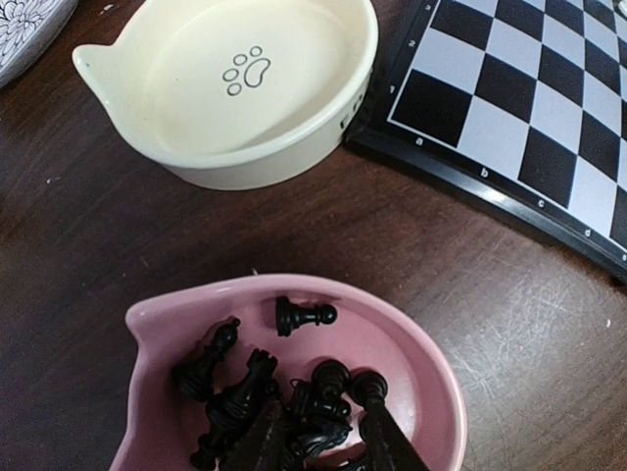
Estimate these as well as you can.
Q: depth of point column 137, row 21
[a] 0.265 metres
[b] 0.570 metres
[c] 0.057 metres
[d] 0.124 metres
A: d
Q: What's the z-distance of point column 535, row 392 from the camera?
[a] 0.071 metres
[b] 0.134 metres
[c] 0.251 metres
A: b
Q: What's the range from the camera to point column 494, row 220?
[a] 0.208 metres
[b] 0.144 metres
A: b
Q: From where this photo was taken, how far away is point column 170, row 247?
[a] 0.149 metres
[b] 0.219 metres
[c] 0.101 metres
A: a
